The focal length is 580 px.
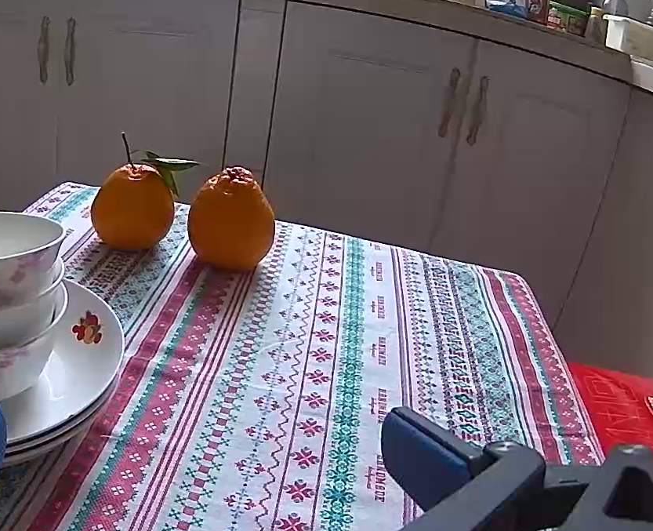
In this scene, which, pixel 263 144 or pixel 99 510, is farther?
pixel 263 144

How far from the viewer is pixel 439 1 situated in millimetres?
1009

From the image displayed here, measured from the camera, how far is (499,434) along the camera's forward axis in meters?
0.41

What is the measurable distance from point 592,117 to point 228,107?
30.32 inches

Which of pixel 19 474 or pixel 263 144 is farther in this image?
pixel 263 144

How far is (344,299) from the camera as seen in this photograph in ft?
1.77

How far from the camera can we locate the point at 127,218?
50.6 centimetres

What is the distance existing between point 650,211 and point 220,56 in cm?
89.4

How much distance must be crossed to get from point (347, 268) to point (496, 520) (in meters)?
0.52

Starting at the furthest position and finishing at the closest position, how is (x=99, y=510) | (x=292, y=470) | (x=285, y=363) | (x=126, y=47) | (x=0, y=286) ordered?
(x=126, y=47), (x=285, y=363), (x=292, y=470), (x=99, y=510), (x=0, y=286)

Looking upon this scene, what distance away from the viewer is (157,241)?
1.748 feet

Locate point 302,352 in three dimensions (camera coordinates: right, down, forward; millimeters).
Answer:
(-17, 67, 450)

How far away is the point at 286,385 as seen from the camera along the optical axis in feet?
1.35

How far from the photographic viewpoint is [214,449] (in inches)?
13.38

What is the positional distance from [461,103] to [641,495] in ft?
3.72

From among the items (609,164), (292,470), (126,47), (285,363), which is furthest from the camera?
(609,164)

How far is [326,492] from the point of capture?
33.0cm

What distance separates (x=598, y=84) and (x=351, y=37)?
0.53m

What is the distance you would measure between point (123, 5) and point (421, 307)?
86.6 centimetres

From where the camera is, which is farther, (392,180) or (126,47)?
(392,180)

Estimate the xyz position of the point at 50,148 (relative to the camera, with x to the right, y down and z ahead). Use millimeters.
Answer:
(-589, -259, 1149)

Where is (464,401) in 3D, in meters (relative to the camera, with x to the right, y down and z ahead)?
(0.110, 0.103, 0.438)

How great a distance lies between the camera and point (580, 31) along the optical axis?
133.4 cm
